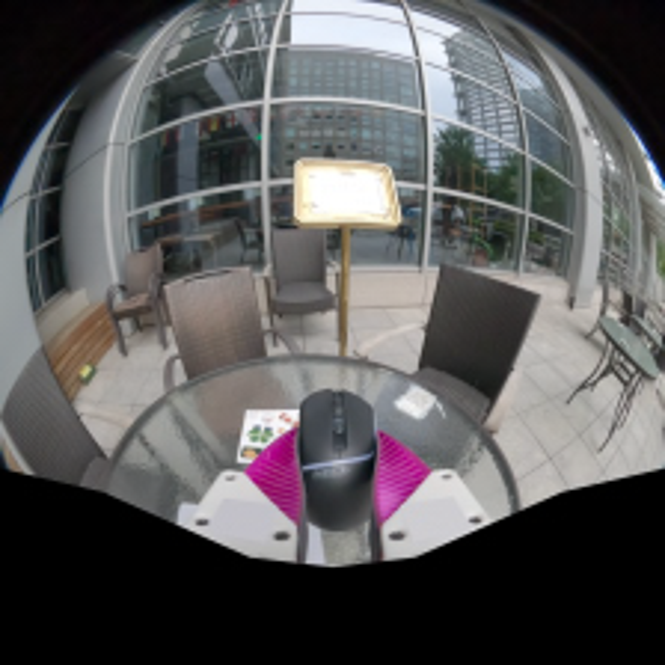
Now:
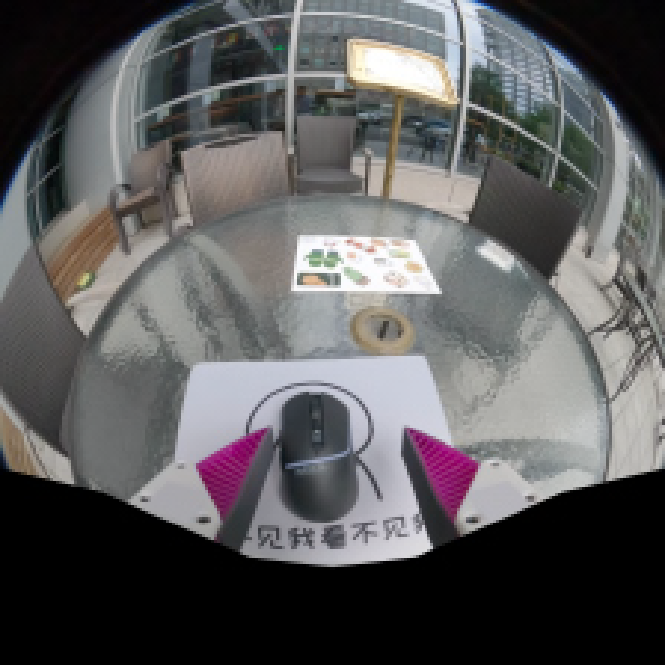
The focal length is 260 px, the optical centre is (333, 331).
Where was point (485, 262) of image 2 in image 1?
[401, 415]
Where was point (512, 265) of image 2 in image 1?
[430, 409]
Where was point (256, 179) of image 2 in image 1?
[231, 315]
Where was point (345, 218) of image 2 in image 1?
[285, 387]
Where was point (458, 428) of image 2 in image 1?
[331, 555]
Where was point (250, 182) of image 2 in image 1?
[226, 318]
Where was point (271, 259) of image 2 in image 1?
[226, 433]
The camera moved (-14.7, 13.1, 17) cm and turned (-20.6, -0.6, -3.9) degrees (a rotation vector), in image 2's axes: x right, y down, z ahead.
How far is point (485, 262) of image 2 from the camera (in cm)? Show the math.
Match in image 1: (401, 415)
Lens distortion: too large to triangulate
Estimated depth ≈ 43.7 cm
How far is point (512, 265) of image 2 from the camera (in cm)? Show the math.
Match in image 1: (430, 409)
Lens distortion: too large to triangulate
Estimated depth ≈ 44.6 cm
